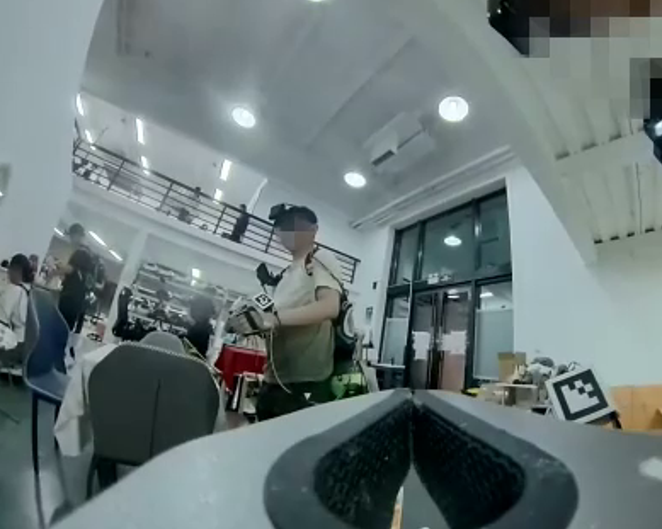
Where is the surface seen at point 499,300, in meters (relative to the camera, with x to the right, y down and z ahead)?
(2.875, 0.646, 3.775)

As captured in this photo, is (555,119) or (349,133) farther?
(349,133)

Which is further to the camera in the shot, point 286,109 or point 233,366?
point 286,109

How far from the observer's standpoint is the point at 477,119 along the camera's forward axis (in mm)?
4192

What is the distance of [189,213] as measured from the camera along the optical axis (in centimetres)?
607.3

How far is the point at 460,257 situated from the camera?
15.896 ft

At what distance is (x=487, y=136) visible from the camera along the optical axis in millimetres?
4390

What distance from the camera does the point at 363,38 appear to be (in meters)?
3.729

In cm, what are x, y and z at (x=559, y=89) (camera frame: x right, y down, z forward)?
(134.9, -115.5, 100.3)

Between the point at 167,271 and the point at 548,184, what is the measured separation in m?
6.757

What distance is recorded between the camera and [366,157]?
6442mm

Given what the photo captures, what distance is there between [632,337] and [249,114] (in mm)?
7325

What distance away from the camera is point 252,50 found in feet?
14.371

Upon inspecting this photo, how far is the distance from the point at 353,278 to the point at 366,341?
2093 mm

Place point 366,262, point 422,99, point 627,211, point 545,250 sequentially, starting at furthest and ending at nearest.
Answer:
point 366,262
point 422,99
point 545,250
point 627,211

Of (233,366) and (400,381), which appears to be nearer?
(233,366)

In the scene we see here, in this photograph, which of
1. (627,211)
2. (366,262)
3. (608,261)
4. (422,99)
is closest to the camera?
(627,211)

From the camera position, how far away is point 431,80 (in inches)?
157.36

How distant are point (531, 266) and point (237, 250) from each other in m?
5.940

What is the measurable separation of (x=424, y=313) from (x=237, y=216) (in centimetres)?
513.6

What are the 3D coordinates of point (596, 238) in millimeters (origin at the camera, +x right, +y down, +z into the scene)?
(3366, -346, 2170)

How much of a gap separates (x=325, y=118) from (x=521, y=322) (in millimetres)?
5913

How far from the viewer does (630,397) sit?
139.1cm
